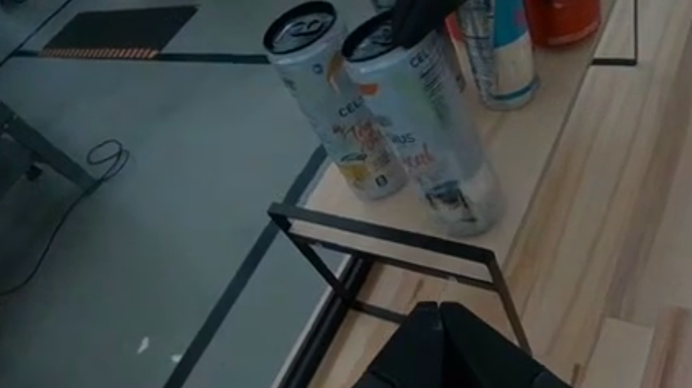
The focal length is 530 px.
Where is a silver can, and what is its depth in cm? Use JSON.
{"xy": [304, 36], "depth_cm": 34.6}
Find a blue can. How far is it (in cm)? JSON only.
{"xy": [494, 25], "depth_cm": 39.1}
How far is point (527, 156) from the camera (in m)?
0.424
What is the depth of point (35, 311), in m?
2.127
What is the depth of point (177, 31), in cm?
318.4
